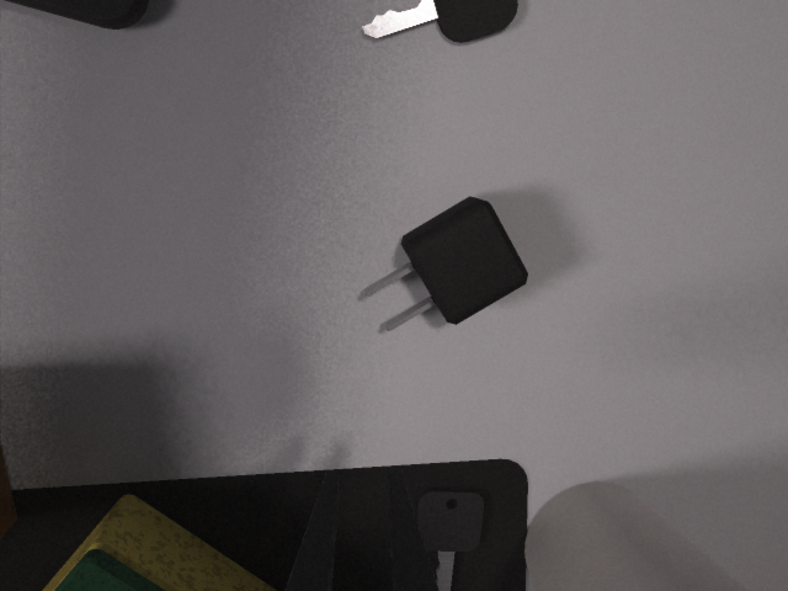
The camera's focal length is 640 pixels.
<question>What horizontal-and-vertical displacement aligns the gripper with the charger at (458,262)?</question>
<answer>1.1 inches to the right, 1.5 inches up.</answer>
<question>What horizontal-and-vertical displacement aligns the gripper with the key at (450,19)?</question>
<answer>1.0 inches to the right, 4.3 inches up.</answer>
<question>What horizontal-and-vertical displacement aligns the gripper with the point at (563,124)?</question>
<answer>2.5 inches to the right, 3.1 inches up.</answer>
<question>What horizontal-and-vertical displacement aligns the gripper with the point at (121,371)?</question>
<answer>3.1 inches to the left, 0.1 inches up.</answer>
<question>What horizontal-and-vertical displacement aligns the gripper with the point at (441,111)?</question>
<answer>0.9 inches to the right, 3.3 inches up.</answer>
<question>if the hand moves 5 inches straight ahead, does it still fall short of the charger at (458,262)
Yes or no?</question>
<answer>No.</answer>
